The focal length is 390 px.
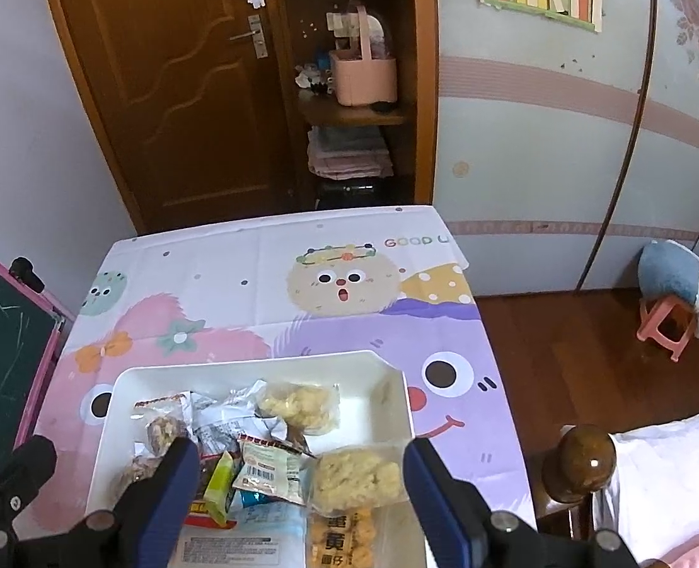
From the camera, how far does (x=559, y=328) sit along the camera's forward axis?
4.408 feet

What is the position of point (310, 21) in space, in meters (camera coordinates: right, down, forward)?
(-0.107, -1.001, 1.209)

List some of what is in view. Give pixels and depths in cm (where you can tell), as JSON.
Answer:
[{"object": "tray", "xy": [123, 388], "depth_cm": 36.2}, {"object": "wooden post", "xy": [586, 463], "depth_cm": 45.0}, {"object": "puffed-snack bag", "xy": [356, 476], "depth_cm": 29.2}, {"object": "pink stool", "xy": [677, 309]}, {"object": "orange egg-yolk snack pack", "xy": [343, 542], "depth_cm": 28.0}]

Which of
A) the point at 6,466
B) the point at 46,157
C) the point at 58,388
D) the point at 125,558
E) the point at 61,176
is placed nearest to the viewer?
the point at 125,558

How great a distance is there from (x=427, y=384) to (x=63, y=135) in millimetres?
1545

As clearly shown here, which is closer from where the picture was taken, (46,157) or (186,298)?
(186,298)

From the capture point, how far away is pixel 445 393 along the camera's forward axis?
0.435 m

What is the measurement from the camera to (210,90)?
53.45 inches

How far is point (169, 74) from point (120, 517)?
164.7 cm

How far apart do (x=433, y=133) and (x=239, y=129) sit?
0.903 m

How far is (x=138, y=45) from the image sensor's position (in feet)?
3.781

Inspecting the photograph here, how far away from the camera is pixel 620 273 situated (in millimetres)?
1412

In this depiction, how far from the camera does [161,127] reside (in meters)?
1.428

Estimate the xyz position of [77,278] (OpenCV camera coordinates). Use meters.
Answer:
(-1.027, -0.059, 1.208)

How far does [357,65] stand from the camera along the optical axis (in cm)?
95.9

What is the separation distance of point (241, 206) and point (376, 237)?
1276 mm

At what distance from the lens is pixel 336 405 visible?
1.347 ft

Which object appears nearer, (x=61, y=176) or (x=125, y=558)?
(x=125, y=558)
